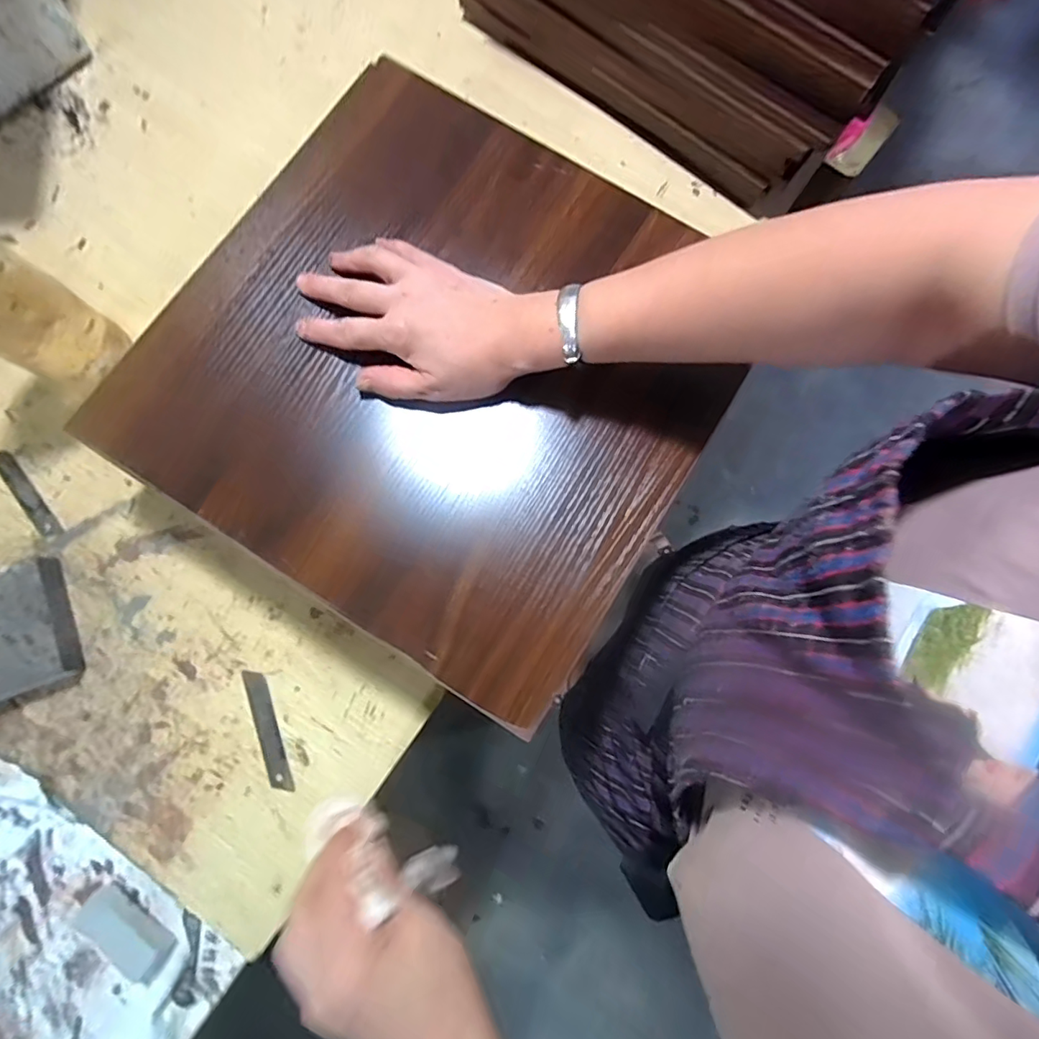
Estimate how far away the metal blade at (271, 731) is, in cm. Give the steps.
Endpoints: (251, 671), (283, 791)
Real span ≈ 10.0 cm
Apparent span = √((283 − 251)² + (791 − 671)²) = 124 px
Focal length ≈ 530 px
Depth = focal length × real span / apparent span = 530 × 10.0 / 124 = 42.7 cm
